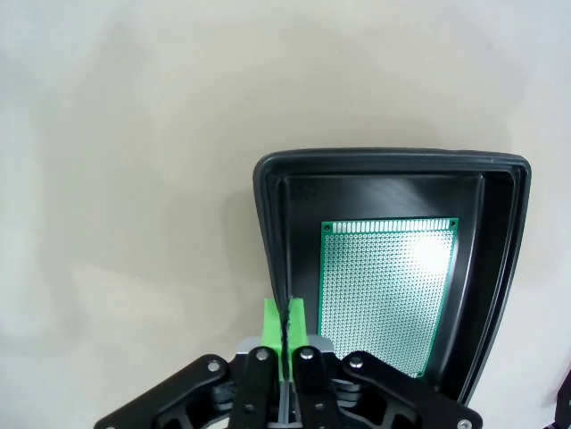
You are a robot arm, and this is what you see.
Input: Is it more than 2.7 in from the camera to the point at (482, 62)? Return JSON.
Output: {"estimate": true}
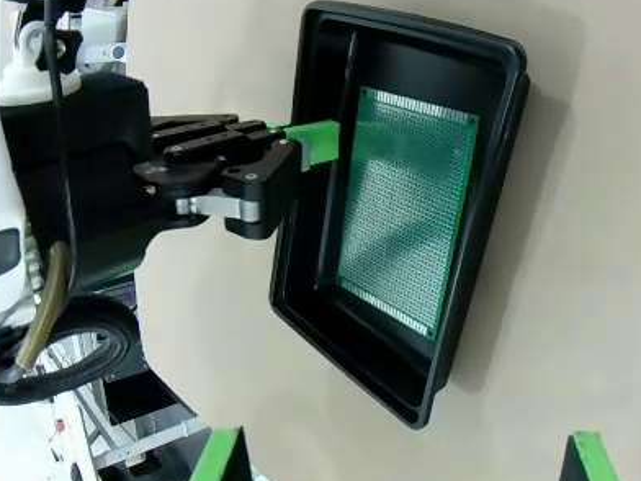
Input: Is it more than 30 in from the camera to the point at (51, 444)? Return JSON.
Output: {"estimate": true}
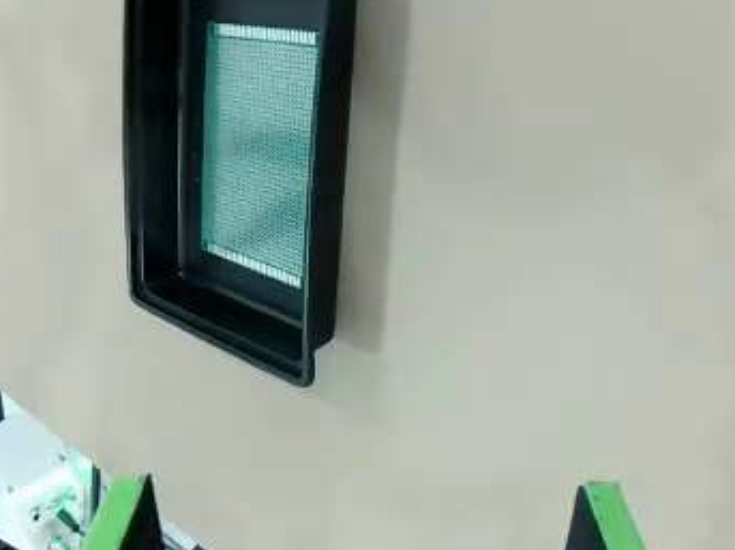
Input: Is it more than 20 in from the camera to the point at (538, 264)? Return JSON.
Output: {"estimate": false}
